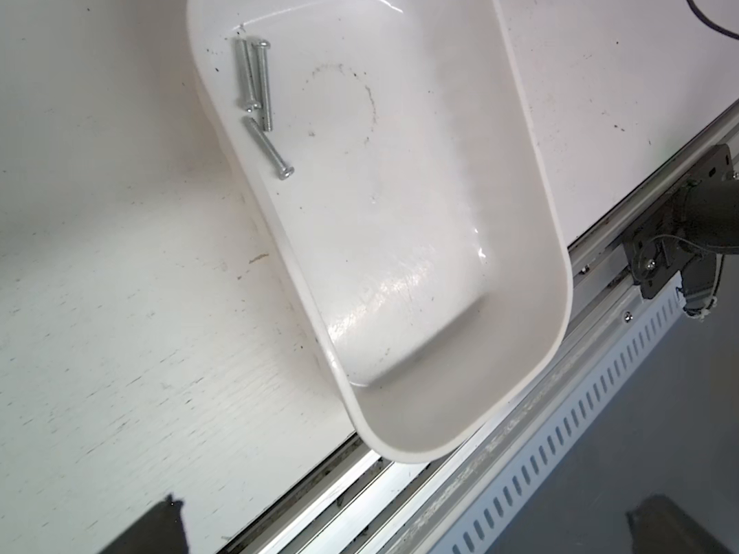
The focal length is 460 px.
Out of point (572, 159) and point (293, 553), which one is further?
point (572, 159)

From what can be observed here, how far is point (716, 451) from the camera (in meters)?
0.502

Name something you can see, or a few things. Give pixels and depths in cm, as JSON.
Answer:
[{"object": "box", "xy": [406, 172], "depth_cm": 28.9}]

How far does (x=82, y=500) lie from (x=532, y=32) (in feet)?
1.252

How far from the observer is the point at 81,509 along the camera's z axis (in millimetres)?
232

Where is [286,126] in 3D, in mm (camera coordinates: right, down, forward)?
(-44, -78, 256)

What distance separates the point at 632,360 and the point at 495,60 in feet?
1.004

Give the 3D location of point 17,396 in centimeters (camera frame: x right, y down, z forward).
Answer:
(-15.0, 4.7, 21.8)

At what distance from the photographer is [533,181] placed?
0.265 m

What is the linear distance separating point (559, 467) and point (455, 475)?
4.38 inches

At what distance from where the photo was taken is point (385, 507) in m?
0.309

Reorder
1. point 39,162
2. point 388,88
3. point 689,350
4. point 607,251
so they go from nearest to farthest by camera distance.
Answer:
point 39,162 → point 388,88 → point 607,251 → point 689,350

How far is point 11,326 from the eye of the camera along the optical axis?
0.215 m

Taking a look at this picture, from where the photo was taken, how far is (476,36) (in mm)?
258

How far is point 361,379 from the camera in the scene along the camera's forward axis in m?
0.289

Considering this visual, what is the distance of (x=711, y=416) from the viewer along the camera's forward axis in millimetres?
491

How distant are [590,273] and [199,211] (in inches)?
12.28

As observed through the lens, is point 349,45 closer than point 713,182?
Yes
